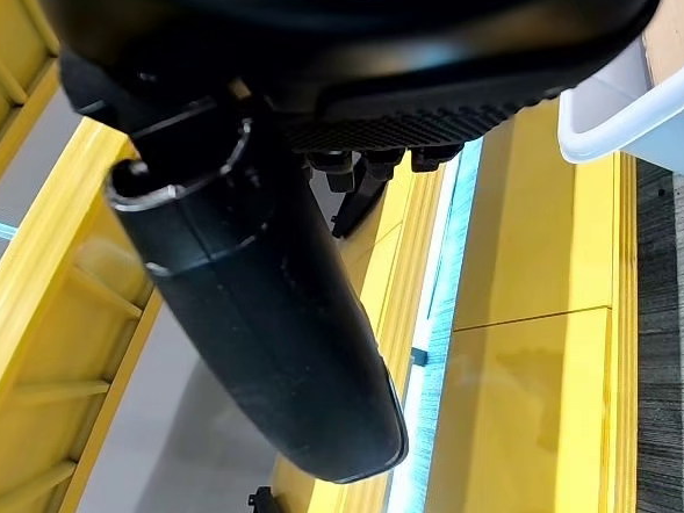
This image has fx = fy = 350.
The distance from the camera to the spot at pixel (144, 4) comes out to 0.041 metres.
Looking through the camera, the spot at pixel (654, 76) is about 0.416 metres away.
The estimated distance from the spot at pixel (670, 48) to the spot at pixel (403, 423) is 0.559 metres.
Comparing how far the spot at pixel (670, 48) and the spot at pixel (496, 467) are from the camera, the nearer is the spot at pixel (670, 48).
